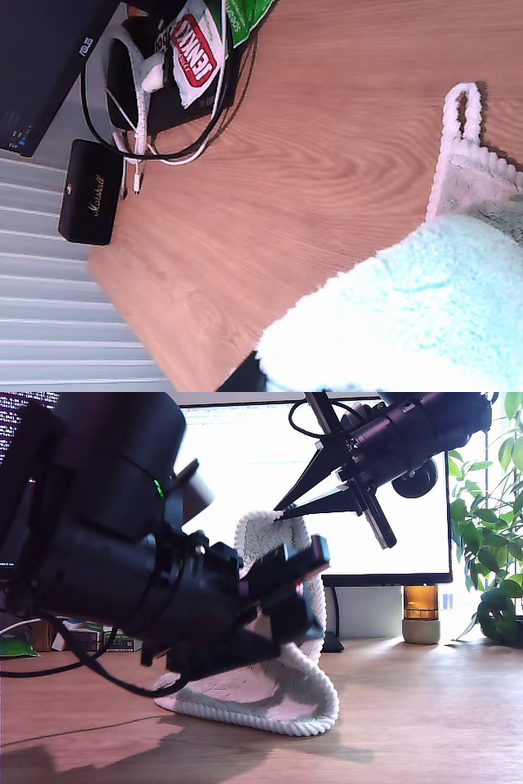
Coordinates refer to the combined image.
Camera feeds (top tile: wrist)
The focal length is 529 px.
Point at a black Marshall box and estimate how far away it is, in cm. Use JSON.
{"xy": [93, 193], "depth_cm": 82.4}
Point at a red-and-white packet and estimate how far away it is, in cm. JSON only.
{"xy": [190, 43], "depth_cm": 60.6}
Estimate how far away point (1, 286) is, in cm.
87.9
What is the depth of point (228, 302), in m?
0.516
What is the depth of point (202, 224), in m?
0.584
